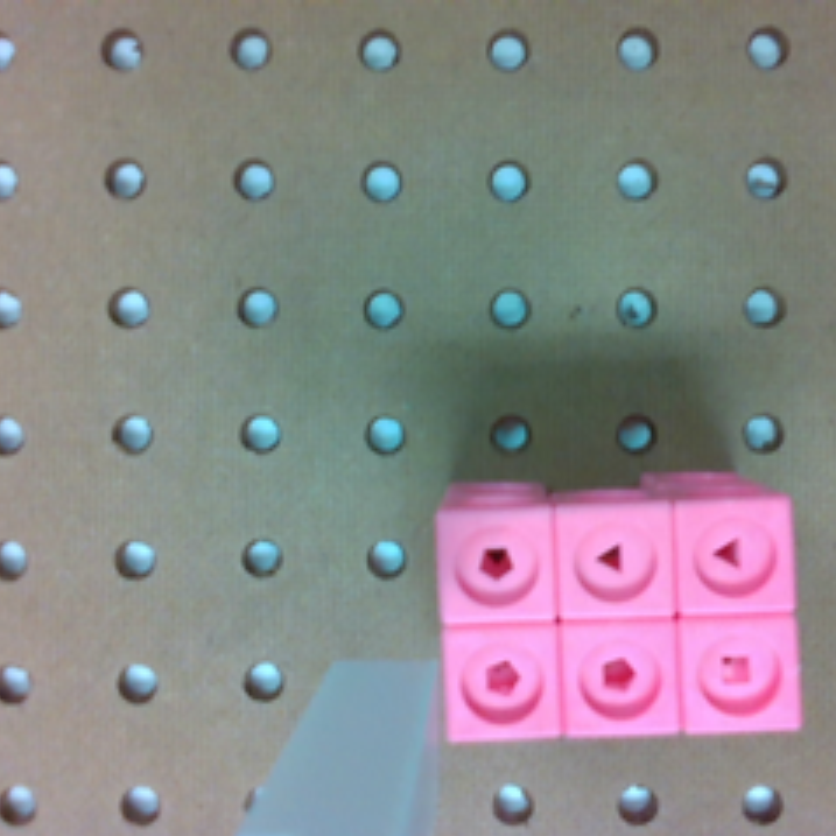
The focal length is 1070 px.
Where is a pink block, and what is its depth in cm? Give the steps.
Position in the image: (617, 606)
Edges: (557, 556), (669, 556)
Apparent size = 669 − 557 = 112 px
Physical size ≈ 1.8 cm
Distance = focal length × physical size ÷ apparent size = 1070 × 1.8 ÷ 112 = 17.2 cm
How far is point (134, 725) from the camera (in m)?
0.219
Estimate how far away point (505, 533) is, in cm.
17.9
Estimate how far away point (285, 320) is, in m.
0.215
